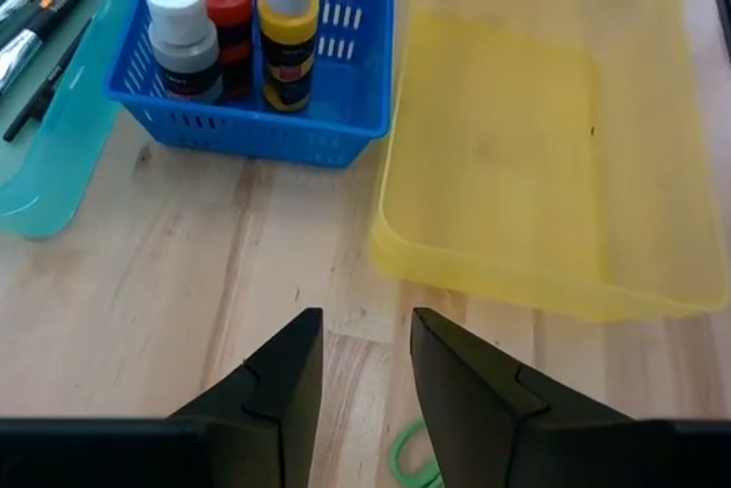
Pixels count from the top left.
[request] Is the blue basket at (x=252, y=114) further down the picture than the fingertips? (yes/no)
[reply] No.
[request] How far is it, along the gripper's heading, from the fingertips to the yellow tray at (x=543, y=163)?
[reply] Around 22.5 centimeters forward.
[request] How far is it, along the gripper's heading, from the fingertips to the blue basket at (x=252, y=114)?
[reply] Around 14.4 centimeters forward.
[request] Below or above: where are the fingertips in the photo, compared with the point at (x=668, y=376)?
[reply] In the photo, the fingertips are above the point at (x=668, y=376).
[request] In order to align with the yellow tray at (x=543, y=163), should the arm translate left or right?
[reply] It's right for the yellow tray at (x=543, y=163).
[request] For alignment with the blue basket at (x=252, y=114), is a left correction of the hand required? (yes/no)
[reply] yes
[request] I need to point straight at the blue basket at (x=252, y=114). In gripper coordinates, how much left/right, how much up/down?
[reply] It's 5.2 centimeters left and 4.3 centimeters up in the gripper's frame.
